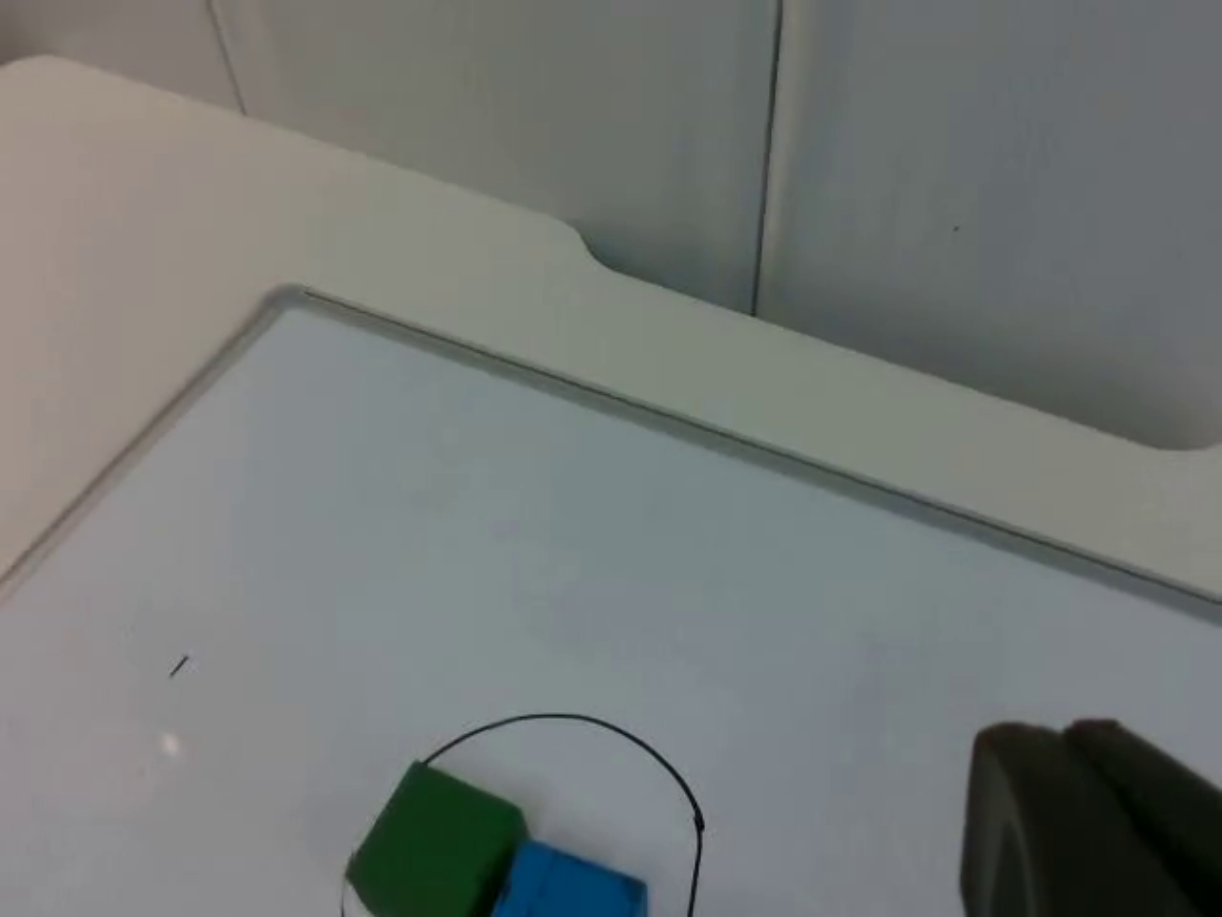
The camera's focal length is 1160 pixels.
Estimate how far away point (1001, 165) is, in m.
0.56
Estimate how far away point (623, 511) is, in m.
0.58
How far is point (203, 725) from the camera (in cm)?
52.6
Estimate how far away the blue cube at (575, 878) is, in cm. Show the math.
Actual size ≈ 4.6 cm
Endpoints: (508, 878), (636, 878)
Apparent size = 636 − 508 = 128 px
Distance = focal length × actual size ÷ apparent size = 1160 × 4.6 ÷ 128 = 41.7 cm
